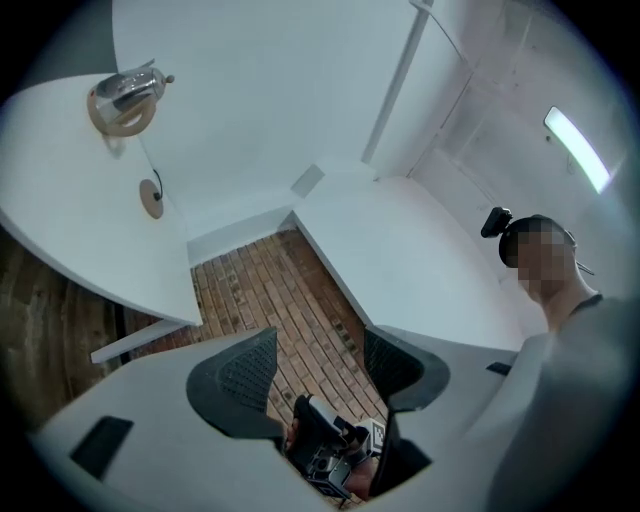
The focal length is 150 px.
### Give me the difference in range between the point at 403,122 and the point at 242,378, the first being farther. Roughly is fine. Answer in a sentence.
Depth difference is 813 millimetres.

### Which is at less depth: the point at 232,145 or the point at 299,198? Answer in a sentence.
The point at 232,145 is nearer.

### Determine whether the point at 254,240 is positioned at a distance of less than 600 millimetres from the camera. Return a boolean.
false

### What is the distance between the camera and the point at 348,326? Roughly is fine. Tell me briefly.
About 791 millimetres.

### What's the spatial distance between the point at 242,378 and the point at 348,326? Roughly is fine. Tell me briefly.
About 839 millimetres.

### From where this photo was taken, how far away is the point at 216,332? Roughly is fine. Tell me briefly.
Maybe 625 millimetres.

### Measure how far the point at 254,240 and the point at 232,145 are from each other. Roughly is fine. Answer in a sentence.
I'd say 571 millimetres.

